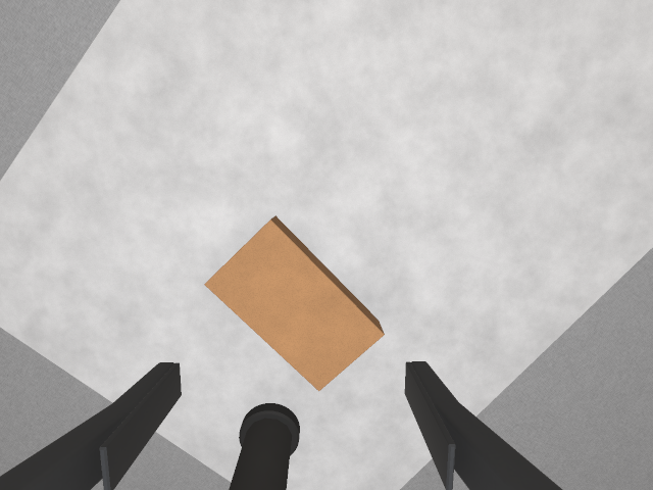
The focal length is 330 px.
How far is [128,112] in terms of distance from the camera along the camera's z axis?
0.416m

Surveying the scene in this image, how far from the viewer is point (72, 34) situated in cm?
102.5

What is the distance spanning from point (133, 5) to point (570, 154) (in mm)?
583

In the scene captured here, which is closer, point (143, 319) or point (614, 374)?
point (143, 319)

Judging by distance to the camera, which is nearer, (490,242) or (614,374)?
(490,242)

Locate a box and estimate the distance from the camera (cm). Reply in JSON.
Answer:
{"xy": [296, 304], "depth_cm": 41.8}

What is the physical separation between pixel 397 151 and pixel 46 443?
1741 mm

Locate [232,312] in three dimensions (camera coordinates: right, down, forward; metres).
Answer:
(-0.135, 0.097, 0.468)

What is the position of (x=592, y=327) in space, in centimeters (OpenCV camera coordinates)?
(100.9, 31.2, 124.1)

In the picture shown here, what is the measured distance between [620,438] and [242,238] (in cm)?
177.9

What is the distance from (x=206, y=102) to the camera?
1.361 ft

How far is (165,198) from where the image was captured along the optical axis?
1.432 ft

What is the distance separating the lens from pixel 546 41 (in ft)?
1.338

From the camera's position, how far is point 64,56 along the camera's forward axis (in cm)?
103.6

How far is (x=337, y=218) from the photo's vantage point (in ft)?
1.461

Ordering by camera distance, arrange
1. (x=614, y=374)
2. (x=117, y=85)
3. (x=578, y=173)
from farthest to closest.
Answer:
(x=614, y=374) > (x=578, y=173) > (x=117, y=85)

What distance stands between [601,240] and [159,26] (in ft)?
2.116

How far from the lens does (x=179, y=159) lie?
427 mm
